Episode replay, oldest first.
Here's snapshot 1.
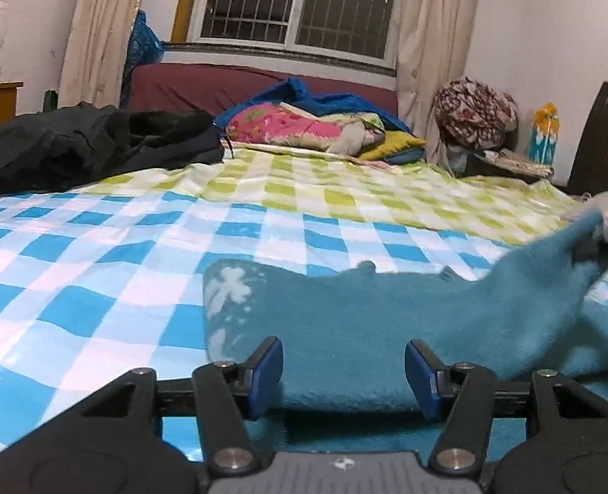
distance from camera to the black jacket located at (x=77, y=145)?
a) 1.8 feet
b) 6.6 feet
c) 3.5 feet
a
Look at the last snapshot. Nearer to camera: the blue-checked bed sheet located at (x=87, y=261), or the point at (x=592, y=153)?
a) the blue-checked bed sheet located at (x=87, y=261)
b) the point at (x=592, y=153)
a
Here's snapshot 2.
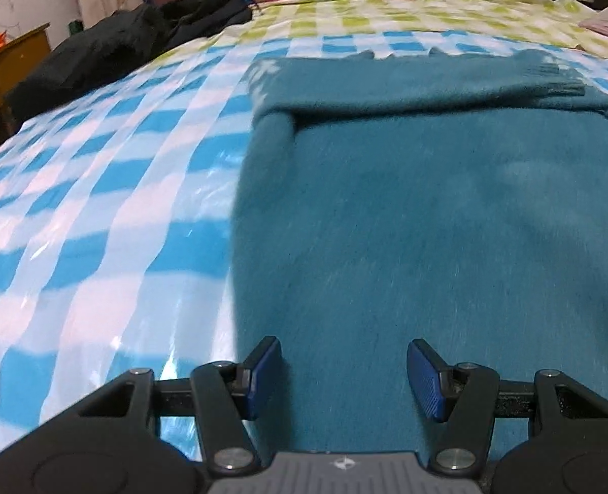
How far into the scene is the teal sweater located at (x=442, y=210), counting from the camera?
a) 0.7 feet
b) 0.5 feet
a
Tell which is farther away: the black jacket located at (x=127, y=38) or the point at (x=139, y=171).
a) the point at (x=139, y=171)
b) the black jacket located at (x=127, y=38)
b
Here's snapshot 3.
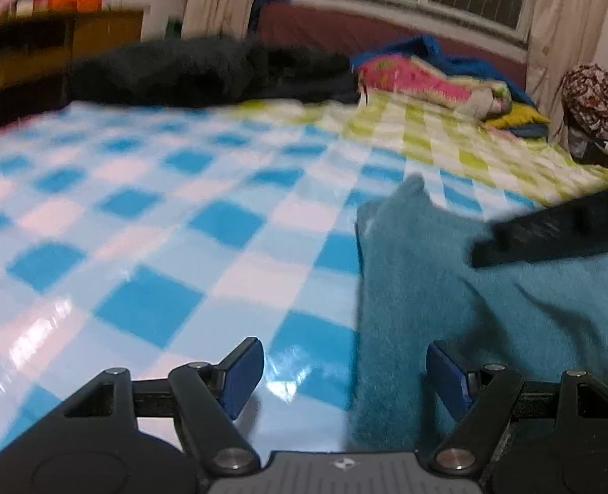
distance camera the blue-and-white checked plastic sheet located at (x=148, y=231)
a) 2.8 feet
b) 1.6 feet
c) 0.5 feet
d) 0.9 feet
d
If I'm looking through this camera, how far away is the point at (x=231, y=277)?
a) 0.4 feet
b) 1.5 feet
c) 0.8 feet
c
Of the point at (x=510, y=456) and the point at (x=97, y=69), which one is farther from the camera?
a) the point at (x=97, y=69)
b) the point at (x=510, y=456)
a
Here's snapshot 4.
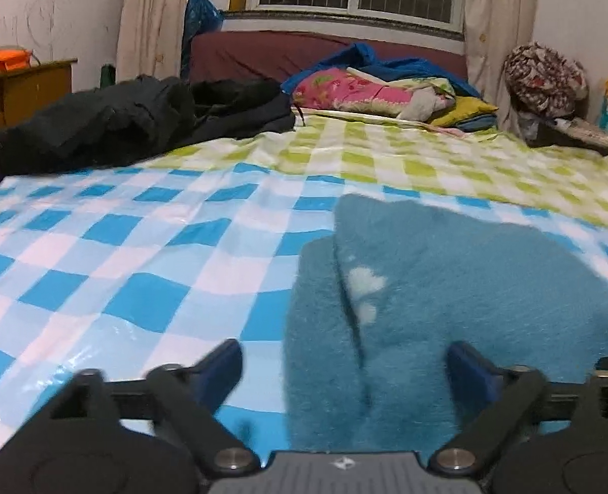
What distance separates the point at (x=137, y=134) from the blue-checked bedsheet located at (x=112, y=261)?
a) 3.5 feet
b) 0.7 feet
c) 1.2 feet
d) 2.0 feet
c
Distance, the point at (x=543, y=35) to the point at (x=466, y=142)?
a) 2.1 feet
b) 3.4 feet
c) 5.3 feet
c
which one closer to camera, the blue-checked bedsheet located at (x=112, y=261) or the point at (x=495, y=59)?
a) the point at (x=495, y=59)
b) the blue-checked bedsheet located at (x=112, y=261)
b
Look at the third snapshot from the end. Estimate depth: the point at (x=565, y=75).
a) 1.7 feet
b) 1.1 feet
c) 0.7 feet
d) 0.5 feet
b
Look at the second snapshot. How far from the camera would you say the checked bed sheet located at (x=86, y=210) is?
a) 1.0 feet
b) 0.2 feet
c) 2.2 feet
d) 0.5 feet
a
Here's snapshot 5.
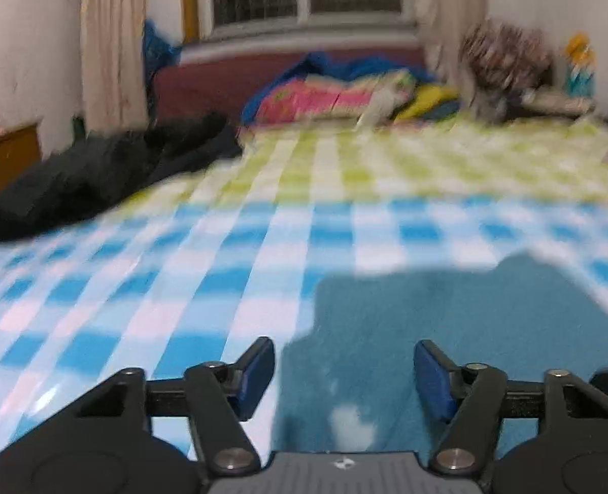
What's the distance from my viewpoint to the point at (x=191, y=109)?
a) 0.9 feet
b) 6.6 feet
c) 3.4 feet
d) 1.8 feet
b
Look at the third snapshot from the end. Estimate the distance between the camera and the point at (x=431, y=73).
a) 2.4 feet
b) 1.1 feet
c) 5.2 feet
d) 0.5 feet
c
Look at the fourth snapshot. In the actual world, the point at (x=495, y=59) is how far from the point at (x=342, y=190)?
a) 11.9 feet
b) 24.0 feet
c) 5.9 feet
c
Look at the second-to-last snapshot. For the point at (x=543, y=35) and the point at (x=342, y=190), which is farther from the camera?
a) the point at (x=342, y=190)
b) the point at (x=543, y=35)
b
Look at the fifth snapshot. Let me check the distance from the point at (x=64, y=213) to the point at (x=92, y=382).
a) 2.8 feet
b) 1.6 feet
b
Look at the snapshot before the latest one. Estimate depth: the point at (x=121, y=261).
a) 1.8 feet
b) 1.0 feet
b
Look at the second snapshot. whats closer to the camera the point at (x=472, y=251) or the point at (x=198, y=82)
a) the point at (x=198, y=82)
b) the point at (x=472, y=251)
b
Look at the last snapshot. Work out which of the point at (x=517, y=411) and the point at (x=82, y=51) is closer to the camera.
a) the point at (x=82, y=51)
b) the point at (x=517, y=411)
b
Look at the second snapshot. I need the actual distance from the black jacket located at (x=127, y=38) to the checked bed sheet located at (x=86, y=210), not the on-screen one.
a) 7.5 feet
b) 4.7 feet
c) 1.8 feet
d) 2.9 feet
c
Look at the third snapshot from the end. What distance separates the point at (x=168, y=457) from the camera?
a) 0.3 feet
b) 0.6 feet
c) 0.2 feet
c
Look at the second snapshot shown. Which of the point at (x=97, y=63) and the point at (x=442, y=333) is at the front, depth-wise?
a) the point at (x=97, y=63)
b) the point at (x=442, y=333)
b
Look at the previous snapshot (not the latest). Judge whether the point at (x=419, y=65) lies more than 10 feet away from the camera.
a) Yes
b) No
b
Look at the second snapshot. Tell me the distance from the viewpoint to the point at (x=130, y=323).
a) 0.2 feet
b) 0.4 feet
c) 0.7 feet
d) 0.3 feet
c
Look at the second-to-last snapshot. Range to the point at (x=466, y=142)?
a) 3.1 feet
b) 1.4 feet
a
